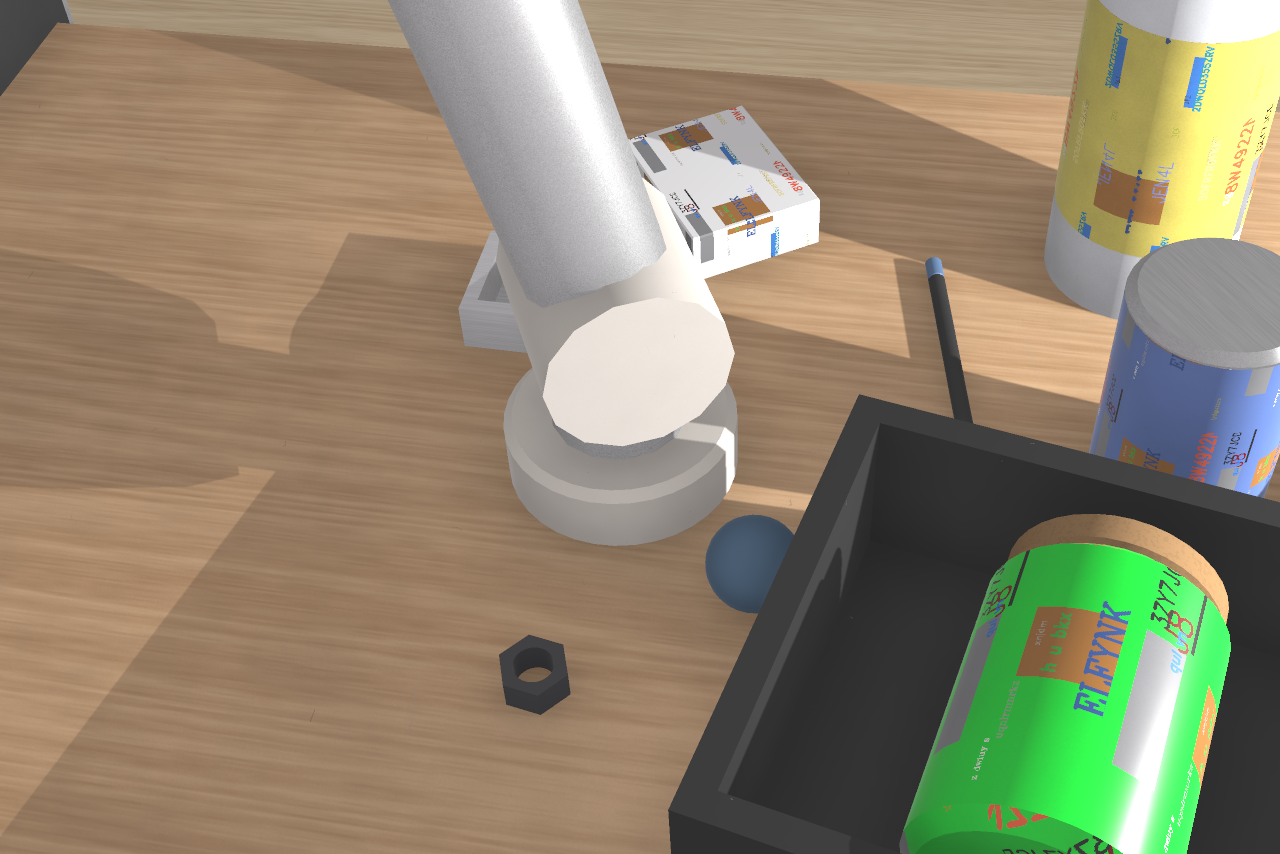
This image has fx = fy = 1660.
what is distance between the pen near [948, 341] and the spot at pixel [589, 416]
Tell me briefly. About 206 mm, straight-line.
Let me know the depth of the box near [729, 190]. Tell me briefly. I'd say 823 mm.
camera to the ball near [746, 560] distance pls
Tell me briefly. Somewhere near 651 mm.
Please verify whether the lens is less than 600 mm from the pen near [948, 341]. No.
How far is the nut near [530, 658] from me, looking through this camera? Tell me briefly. Maybe 659 mm.
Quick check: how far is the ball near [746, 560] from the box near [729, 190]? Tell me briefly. About 242 mm, straight-line.
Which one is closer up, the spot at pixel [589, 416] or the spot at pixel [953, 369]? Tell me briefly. The spot at pixel [589, 416] is nearer.
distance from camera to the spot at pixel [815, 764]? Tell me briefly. Roughly 624 mm from the viewpoint.
